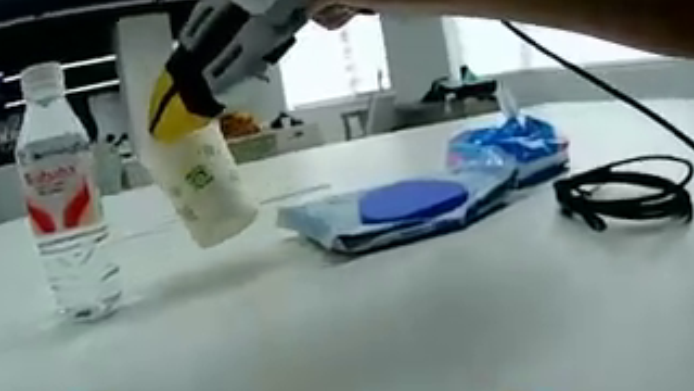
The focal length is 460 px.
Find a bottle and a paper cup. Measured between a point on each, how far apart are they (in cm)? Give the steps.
Bottle: pixel (63, 216), depth ≈ 27.0 cm
Paper cup: pixel (194, 170), depth ≈ 34.4 cm
Gap across the image ≈ 7.9 cm
Depth gap = 34.4 − 27.0 = 7.4 cm
Total distance = √(gap across the image² + depth gap²) = √(7.9² + 7.4²) = 10.8 cm
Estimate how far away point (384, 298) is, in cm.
26.4
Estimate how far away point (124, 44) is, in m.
5.263
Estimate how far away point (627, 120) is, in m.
0.843
